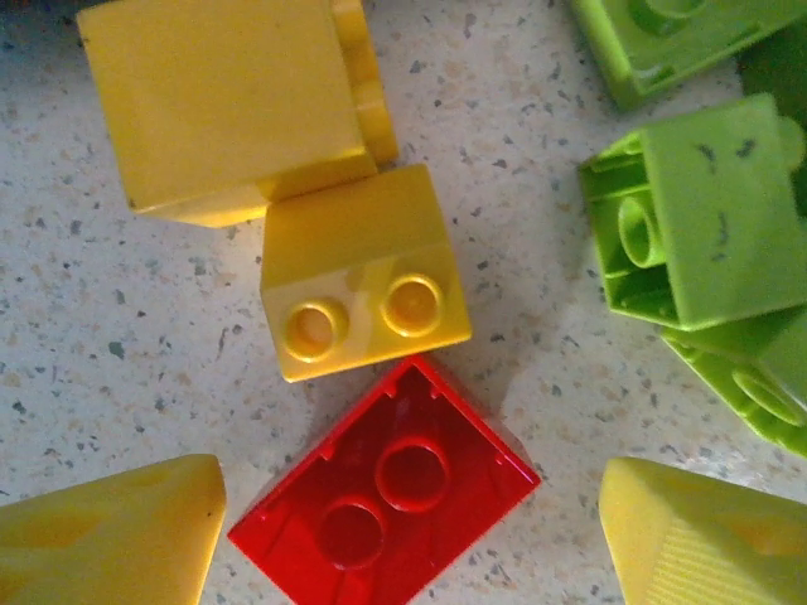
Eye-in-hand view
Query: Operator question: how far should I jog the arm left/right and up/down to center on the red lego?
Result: right 0.0 inches and up 0.2 inches
